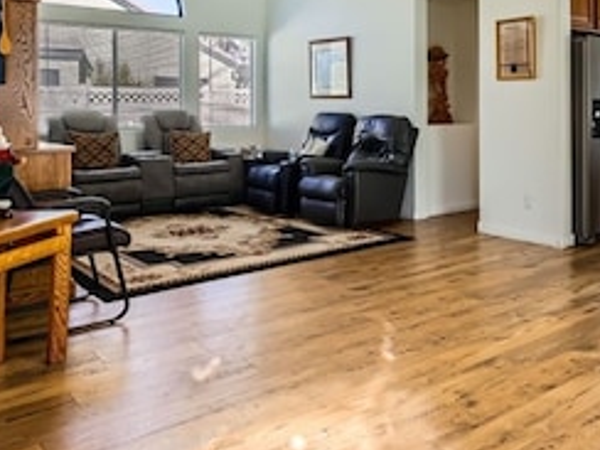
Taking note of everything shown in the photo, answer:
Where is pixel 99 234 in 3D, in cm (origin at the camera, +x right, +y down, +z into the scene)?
(-96, 1, 371)

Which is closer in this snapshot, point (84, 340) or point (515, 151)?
point (84, 340)

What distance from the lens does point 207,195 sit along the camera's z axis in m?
7.24

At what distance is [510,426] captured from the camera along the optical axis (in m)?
2.36

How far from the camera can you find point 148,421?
8.75ft

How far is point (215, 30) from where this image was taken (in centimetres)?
814

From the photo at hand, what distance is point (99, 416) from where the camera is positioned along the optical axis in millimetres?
2737

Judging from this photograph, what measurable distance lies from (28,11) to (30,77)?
0.48 m

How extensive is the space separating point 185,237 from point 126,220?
4.11 feet

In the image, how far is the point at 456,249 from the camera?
4999 mm

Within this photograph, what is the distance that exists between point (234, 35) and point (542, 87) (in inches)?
181

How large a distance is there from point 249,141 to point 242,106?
1.48 ft

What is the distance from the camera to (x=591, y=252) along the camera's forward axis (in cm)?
468

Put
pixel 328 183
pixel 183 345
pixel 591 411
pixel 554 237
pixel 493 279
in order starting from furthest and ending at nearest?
pixel 328 183
pixel 554 237
pixel 493 279
pixel 183 345
pixel 591 411

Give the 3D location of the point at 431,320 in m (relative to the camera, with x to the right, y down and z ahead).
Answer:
(0.71, 0.49, 3.49)

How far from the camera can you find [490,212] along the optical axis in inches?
215

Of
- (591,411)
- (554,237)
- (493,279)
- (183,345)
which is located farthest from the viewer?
(554,237)

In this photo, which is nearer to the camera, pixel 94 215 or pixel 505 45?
pixel 94 215

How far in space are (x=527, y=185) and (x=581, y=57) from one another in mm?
1113

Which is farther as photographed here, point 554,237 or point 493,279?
point 554,237

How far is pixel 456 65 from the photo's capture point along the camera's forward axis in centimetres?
683

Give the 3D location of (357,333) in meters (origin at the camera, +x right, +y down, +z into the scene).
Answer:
(0.32, 0.52, 3.39)

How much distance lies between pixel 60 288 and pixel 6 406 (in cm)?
50
